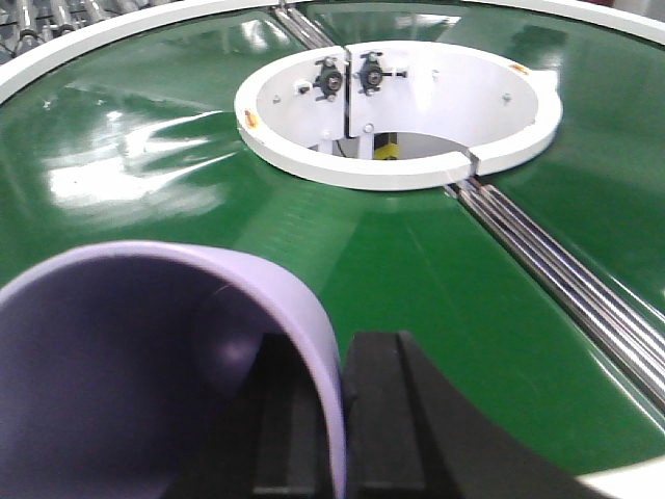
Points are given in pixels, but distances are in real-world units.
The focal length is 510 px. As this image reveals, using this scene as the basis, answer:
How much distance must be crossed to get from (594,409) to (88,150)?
34.38 inches

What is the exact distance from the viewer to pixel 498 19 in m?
1.47

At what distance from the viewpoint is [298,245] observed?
0.72 metres

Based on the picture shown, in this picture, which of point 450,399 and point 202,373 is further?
point 202,373

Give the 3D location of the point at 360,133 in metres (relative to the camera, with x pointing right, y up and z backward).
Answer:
(0.075, 0.257, -1.334)

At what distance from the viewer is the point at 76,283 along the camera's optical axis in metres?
0.12

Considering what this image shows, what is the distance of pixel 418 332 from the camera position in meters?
0.60

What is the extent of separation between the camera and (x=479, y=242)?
723 mm

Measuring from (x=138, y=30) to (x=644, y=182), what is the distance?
1.24 m

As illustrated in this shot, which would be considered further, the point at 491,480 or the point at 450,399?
the point at 450,399

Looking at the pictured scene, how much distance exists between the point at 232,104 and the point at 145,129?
182mm

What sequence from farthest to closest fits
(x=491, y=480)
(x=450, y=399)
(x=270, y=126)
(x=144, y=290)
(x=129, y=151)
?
(x=270, y=126), (x=129, y=151), (x=144, y=290), (x=450, y=399), (x=491, y=480)

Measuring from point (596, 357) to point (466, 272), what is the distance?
178 millimetres

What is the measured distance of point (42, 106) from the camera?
1058 millimetres

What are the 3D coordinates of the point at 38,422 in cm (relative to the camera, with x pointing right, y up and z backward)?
(-7.0, -4.5, -12.3)

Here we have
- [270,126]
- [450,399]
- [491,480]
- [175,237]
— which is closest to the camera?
[491,480]

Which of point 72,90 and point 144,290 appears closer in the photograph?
point 144,290

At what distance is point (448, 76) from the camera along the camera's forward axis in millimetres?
1215

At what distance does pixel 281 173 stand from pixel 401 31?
2.461 feet

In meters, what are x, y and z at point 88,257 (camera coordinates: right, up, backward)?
(-0.051, -0.005, -0.110)

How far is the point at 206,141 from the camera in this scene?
947 millimetres

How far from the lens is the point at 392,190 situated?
0.82 m

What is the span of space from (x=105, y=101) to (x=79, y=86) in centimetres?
10.6
